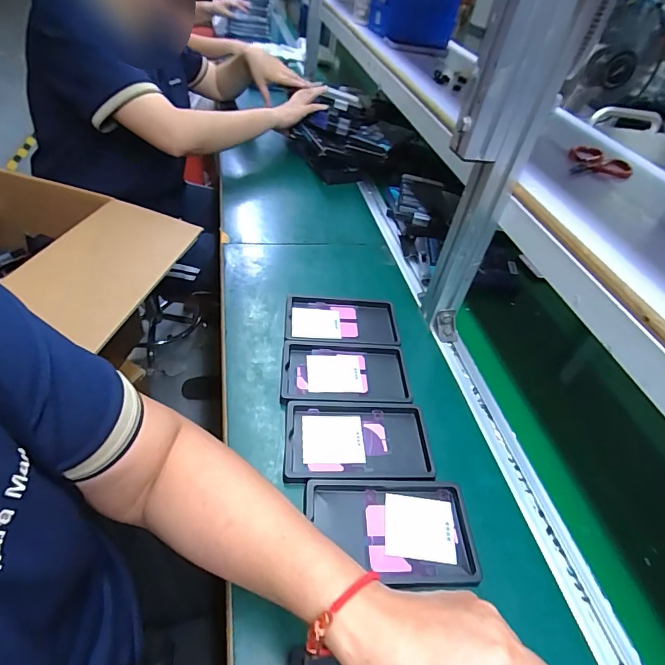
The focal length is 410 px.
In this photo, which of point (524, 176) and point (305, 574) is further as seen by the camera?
point (524, 176)

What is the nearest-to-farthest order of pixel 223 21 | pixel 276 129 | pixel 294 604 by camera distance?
pixel 294 604
pixel 276 129
pixel 223 21

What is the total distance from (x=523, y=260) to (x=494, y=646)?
2.180ft

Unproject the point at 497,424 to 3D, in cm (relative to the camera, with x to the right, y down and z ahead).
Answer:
(21.0, 11.6, 51.0)

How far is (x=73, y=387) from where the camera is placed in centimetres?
26.5

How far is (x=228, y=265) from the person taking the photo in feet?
2.12

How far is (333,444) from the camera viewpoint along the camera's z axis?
455 millimetres

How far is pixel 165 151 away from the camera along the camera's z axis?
0.80m

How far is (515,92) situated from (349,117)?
1.958 ft

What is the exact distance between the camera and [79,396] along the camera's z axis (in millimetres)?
268

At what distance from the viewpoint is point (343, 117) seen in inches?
35.70

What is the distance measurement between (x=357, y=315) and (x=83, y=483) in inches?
15.63

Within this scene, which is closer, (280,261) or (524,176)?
(524,176)

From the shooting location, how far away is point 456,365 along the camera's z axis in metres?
0.57

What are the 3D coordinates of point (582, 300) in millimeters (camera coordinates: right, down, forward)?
(241, -32, 381)

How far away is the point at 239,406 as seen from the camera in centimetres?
47.3

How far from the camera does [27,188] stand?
0.76 metres

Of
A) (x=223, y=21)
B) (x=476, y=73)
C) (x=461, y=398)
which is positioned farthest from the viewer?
(x=223, y=21)

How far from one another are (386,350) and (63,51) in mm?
772

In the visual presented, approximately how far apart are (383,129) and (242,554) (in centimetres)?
95.5

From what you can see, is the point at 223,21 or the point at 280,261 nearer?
the point at 280,261

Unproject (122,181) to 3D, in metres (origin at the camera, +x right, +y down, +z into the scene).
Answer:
(-0.470, -0.340, 0.917)

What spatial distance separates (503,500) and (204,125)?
786mm
